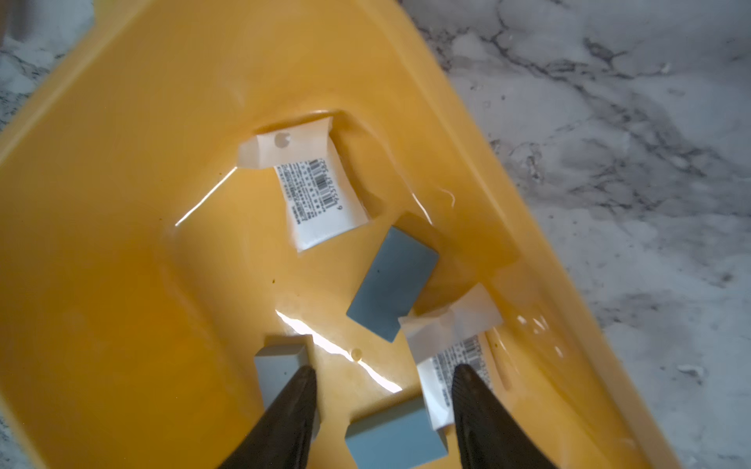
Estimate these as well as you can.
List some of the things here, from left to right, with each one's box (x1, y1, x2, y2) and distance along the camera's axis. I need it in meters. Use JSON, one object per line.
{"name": "white barcode package", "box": [237, 117, 368, 252], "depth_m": 0.117}
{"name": "gray rectangular block", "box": [254, 344, 320, 439], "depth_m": 0.130}
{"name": "gray rectangular block", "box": [345, 396, 448, 469], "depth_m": 0.126}
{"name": "gray rectangular block", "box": [347, 227, 438, 342], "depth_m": 0.116}
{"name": "white barcode package", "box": [399, 284, 503, 430], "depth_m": 0.115}

